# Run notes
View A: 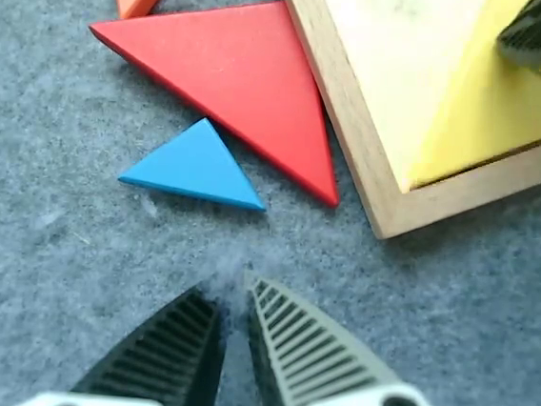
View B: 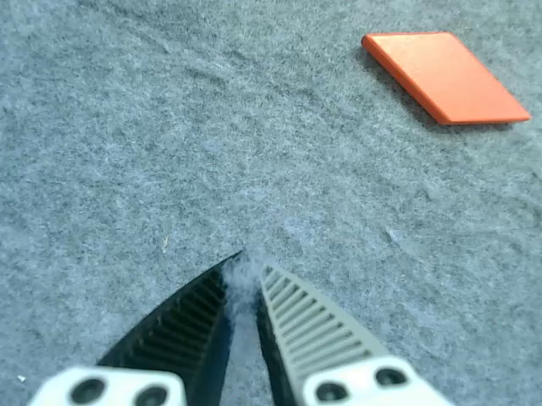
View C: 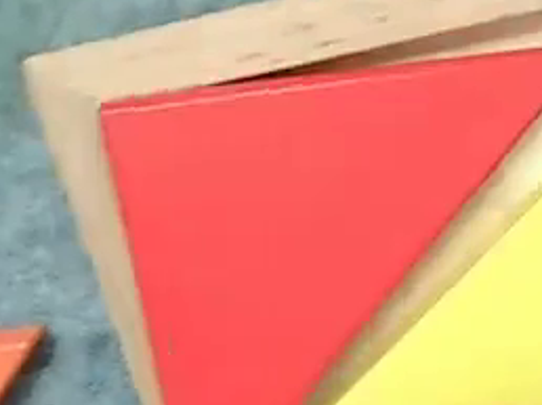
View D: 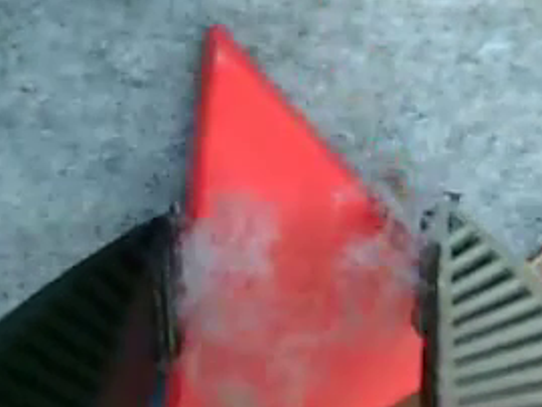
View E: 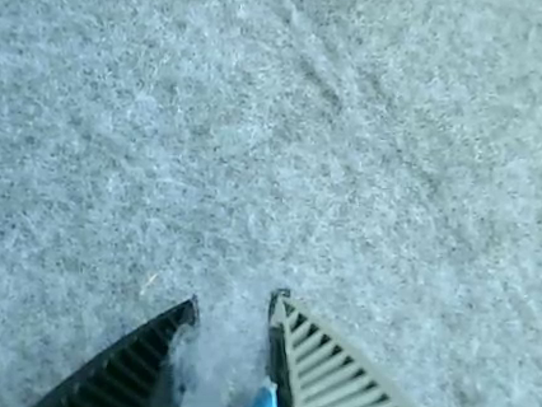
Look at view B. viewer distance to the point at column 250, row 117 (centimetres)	16
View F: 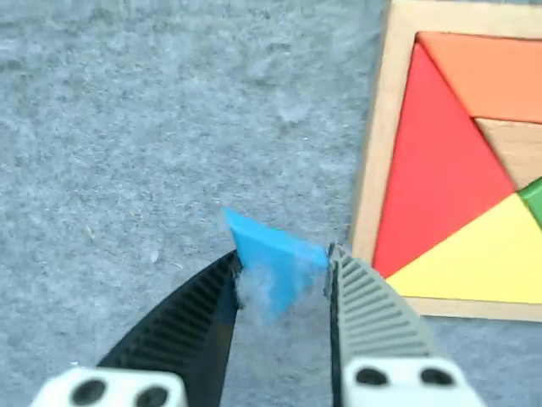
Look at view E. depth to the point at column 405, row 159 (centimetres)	17
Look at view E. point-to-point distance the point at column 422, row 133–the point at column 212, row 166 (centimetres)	6
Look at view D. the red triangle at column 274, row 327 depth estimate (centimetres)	12
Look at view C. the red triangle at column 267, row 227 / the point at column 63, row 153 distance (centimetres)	3
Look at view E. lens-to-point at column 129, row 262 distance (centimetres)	14
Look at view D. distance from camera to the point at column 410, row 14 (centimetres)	11
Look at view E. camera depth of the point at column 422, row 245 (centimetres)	16
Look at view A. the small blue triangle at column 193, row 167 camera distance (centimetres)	13
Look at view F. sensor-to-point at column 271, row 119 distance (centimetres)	15
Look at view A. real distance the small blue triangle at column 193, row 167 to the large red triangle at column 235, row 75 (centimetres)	3
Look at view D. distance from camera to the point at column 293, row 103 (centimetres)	12
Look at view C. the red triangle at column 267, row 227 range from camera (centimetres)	15
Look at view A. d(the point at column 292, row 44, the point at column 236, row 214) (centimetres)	6
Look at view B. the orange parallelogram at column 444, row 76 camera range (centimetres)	15
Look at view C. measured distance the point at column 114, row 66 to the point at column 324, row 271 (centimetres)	4
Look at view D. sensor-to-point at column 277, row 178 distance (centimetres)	12
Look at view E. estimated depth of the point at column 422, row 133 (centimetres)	17
